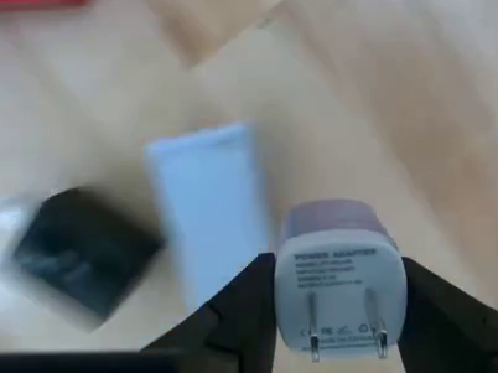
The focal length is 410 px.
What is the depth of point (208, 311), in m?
0.073
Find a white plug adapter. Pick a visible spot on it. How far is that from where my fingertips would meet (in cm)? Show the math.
Where the fingertips would meet: pixel (337, 274), depth ≈ 10.9 cm
White plug adapter: pixel (341, 293), depth ≈ 8.9 cm
Ahead = object depth - fingertip depth = 8.9 - 10.9 = -2.0 cm
Right of the fingertips ≈ -0.1 cm
Down from the fingertips ≈ 0.1 cm
Total distance = sqrt(ahead^2 + right^2 + down^2) = sqrt((-2.0)^2 + (-0.1)^2 + 0.1^2) = 2.0 cm
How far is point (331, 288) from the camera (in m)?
0.089
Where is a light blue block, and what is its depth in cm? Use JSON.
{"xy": [212, 208], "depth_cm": 14.3}
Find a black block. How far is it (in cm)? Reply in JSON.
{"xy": [81, 254], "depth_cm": 13.5}
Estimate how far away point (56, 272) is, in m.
0.135
